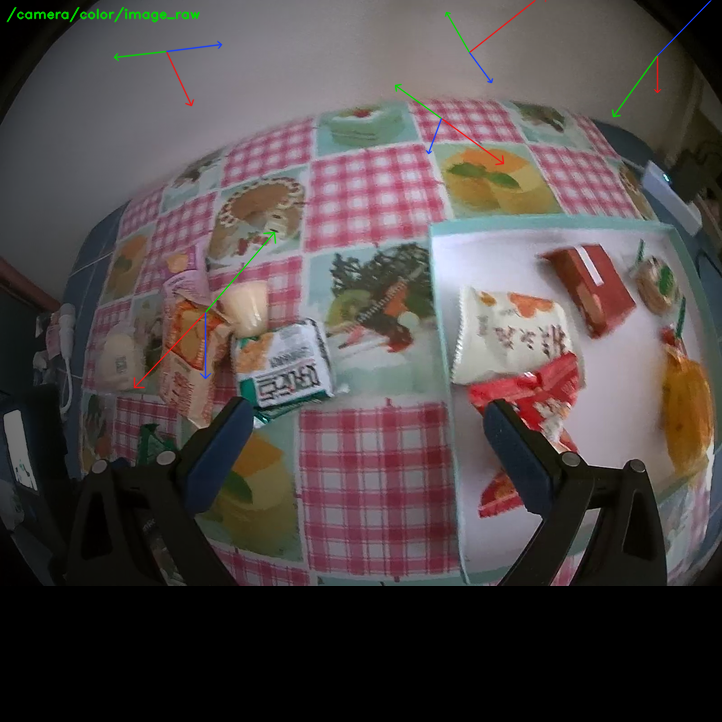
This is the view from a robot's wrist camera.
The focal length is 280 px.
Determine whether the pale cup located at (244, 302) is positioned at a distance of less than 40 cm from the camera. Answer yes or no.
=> yes
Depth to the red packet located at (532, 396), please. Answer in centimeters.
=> ~12.0 cm
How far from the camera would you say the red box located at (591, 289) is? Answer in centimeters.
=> ~13.8 cm
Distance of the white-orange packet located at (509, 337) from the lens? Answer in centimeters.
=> ~14.7 cm
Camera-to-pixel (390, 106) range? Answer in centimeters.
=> ~26.6 cm
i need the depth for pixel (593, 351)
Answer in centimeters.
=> ~14.6 cm
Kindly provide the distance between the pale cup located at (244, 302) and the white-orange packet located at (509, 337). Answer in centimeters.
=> ~16.9 cm
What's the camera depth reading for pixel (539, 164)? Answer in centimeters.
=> ~21.5 cm
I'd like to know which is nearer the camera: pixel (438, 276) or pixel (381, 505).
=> pixel (381, 505)
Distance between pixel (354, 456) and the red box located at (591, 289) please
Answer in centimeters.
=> ~18.9 cm
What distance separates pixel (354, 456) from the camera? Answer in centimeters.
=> ~15.7 cm
